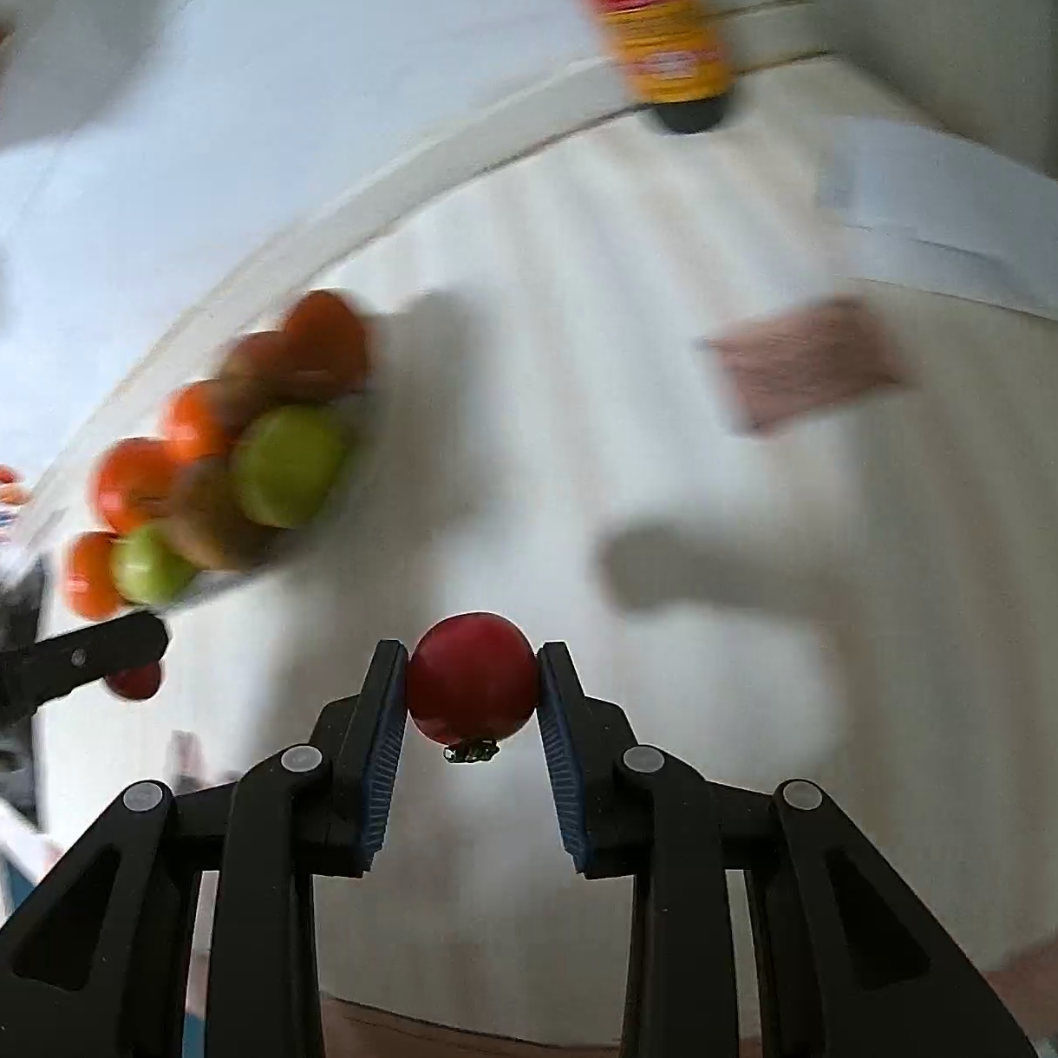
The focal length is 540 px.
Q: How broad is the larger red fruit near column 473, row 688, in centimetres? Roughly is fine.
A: 3 centimetres
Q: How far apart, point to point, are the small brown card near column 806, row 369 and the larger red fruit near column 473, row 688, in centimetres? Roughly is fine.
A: 16 centimetres
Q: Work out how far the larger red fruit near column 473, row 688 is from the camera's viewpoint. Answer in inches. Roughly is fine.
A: 4 inches
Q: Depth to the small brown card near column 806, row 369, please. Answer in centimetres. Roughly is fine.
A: 16 centimetres
